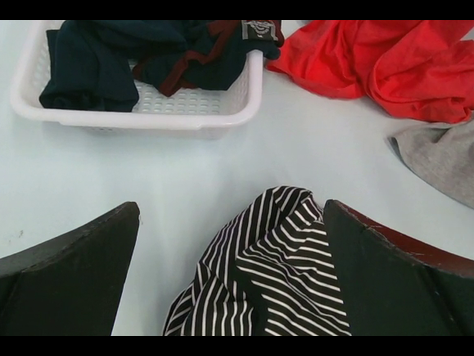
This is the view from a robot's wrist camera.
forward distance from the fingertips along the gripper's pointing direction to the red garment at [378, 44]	13 in
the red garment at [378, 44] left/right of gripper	Right
